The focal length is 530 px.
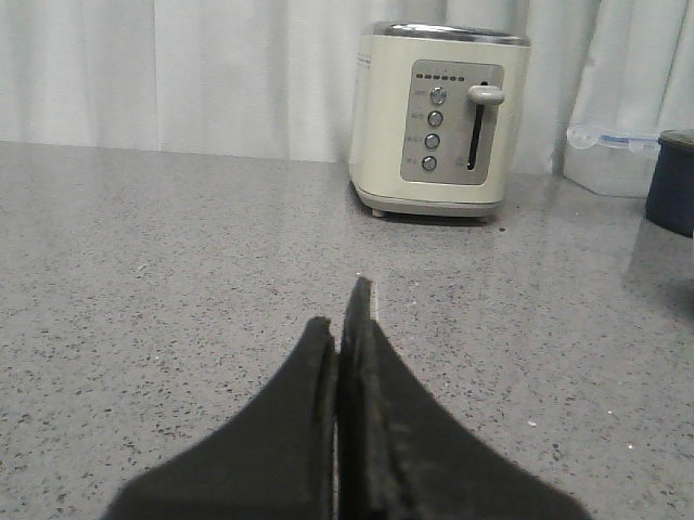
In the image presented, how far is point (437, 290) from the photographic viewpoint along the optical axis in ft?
1.252

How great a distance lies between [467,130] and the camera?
48.5 centimetres

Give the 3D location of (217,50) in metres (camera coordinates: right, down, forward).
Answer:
(-0.172, -0.244, 0.704)

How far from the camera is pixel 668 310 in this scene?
378mm

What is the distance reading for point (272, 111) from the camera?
73.8cm

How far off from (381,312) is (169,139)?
517 mm

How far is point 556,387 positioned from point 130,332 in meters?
0.235

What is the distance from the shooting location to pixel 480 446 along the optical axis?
6.7cm

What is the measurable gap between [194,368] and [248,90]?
1.728 ft

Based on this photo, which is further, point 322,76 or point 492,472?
point 322,76

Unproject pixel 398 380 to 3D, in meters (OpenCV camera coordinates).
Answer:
(0.008, 0.023, 0.086)

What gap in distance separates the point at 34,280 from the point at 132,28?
1.473 feet

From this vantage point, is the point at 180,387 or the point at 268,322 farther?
the point at 268,322

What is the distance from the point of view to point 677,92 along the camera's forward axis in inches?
30.02

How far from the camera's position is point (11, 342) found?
285mm

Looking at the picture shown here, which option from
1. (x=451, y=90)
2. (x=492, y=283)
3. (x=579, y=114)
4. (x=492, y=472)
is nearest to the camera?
(x=492, y=472)

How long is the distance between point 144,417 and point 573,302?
28.8cm

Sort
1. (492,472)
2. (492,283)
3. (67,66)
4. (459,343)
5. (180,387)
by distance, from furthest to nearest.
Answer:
(67,66)
(492,283)
(459,343)
(180,387)
(492,472)

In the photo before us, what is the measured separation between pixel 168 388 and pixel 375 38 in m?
0.355

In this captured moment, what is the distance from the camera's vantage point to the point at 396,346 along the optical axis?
1.010ft

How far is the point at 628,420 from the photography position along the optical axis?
0.259 m

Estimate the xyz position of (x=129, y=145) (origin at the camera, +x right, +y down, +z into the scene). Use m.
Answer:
(-0.304, -0.126, 0.746)

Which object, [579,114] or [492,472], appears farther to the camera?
[579,114]
